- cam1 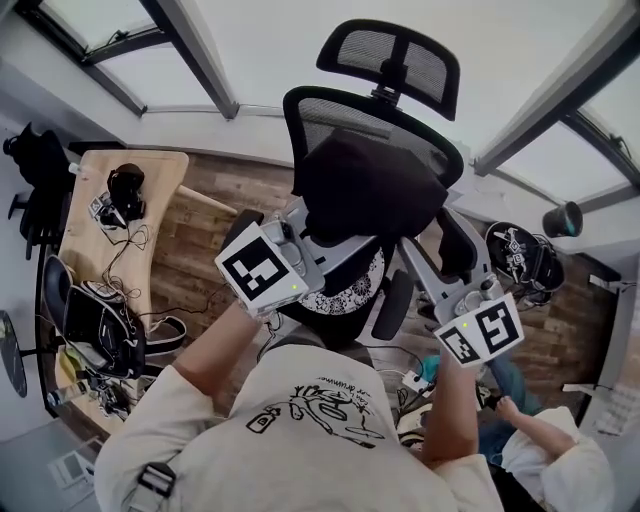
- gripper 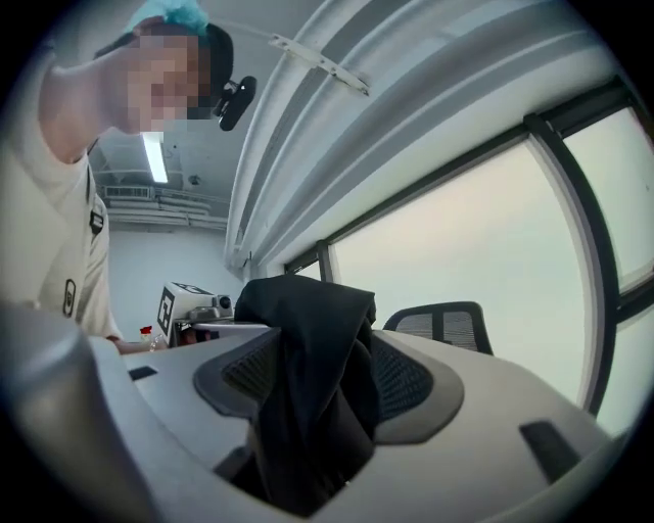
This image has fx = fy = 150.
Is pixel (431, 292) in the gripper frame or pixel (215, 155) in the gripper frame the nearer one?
Pixel (431, 292) in the gripper frame
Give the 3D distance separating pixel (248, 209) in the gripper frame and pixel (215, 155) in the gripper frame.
1.16 metres
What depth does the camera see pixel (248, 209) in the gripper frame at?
2.73 metres
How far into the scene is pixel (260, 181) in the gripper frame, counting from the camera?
2.14 metres
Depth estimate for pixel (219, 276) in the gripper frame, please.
2.47 metres
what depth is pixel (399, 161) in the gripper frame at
0.62 metres
